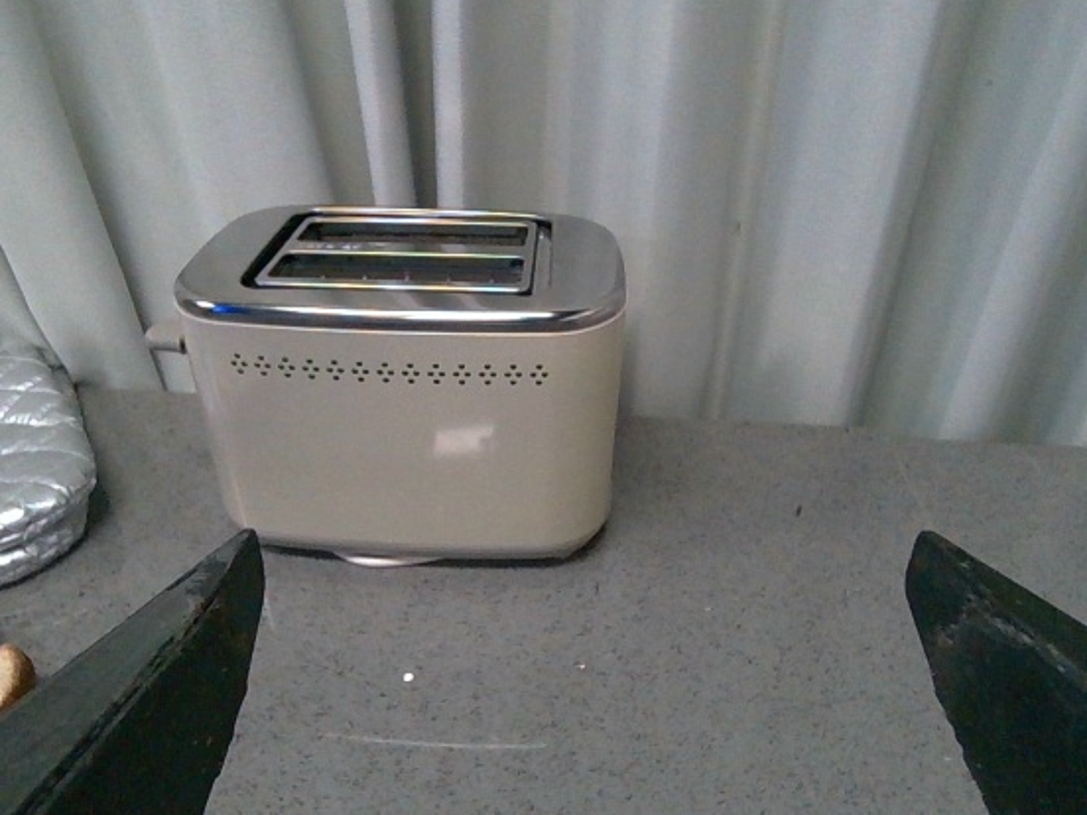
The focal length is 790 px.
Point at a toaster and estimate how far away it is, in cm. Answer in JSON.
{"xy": [406, 386], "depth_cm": 41.4}
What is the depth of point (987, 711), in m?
0.084
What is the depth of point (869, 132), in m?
0.515
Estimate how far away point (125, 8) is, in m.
0.533
